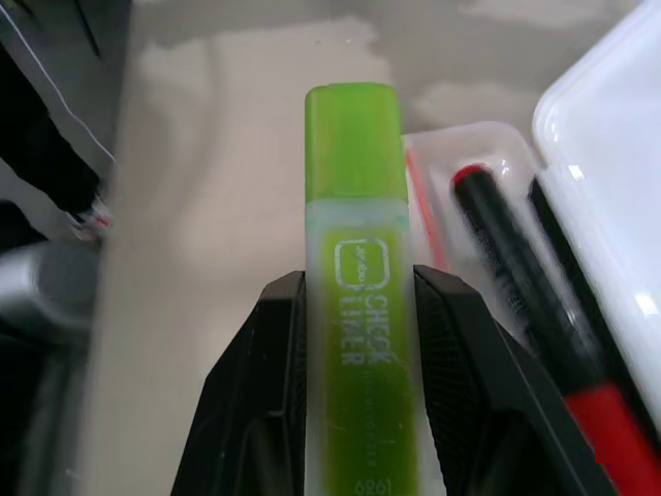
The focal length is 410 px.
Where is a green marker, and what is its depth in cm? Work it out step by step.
Pixel: (353, 300)
Endpoints: (308, 289), (411, 289)
Size in pixels = 411 - 308 = 103 px
True size ≈ 2.2 cm
Depth = focal length * true size / size in pixels = 410 * 2.2 / 103 = 8.8 cm
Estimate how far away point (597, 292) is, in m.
0.142
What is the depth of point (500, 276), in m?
0.154
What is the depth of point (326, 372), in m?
0.081
